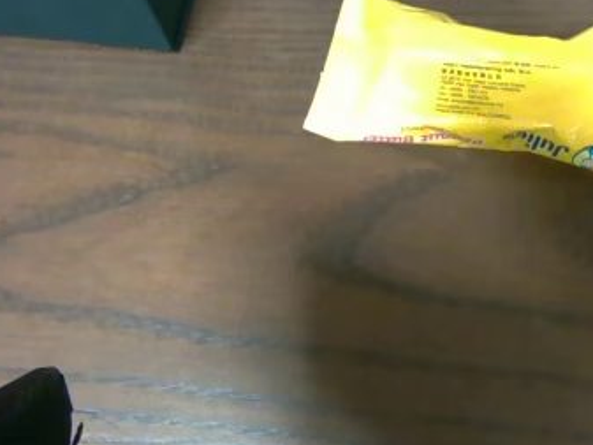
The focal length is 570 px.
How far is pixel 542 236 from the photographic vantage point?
0.656ft

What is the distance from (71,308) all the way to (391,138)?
12.9 centimetres

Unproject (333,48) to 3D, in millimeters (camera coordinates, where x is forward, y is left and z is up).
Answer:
(216, -14, 67)

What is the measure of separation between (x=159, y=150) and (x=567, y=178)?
0.155 metres

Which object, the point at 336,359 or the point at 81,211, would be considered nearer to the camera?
the point at 336,359

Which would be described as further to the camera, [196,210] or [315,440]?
[196,210]

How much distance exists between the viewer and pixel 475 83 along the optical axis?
19.3cm

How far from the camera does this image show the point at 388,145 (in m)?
0.216

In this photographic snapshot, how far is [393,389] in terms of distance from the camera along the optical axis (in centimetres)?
19.0

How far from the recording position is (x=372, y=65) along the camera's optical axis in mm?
207

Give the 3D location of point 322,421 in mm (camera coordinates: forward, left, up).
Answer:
(189, -9, -65)

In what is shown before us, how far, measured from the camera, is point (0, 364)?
205 mm

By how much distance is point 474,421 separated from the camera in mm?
185

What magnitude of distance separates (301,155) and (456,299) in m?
0.078

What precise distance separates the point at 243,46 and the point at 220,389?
5.28 inches

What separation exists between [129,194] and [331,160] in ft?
0.253

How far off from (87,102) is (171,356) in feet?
0.352

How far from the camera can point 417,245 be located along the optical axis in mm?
203

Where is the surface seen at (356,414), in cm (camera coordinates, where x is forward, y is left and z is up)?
(18.9, -2.0, -6.3)

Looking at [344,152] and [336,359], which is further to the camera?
[344,152]

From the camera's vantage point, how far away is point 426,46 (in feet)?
0.656
